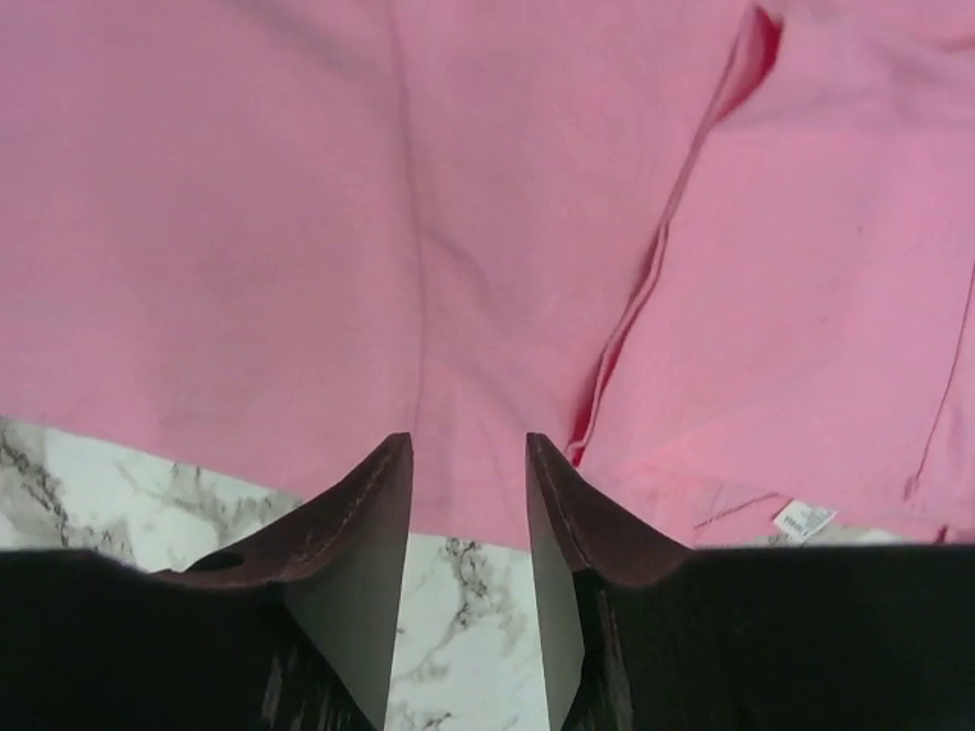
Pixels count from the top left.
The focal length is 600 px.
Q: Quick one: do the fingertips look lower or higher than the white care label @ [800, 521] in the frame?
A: higher
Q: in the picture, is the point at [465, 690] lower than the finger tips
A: yes
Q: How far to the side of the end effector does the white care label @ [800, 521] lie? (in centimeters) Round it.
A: right: 16 centimeters
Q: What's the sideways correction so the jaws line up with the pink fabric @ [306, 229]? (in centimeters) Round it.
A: left: 5 centimeters
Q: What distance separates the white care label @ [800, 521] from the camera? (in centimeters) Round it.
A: 30 centimeters
